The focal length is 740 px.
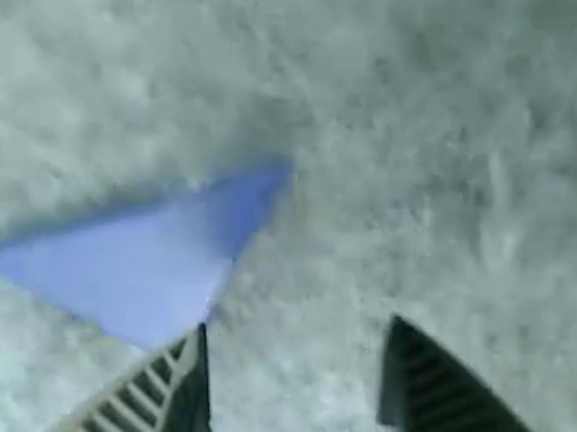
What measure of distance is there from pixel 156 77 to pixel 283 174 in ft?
0.089

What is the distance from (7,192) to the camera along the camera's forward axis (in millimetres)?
130

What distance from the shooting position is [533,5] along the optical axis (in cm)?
12.4

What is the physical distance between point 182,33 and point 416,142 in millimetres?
44

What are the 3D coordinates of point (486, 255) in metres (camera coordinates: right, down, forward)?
(0.037, 0.007, 0.137)

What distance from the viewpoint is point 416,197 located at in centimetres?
13.3

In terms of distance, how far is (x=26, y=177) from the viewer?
0.424ft

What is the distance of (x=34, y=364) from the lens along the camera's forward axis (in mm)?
144

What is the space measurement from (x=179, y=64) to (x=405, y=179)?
44mm

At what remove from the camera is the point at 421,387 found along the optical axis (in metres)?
0.109

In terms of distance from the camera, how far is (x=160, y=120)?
127 mm

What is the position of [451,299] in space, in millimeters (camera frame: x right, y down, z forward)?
(31, 16, 140)

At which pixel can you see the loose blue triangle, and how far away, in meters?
(145, 260), 0.132 meters

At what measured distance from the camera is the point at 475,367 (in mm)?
145
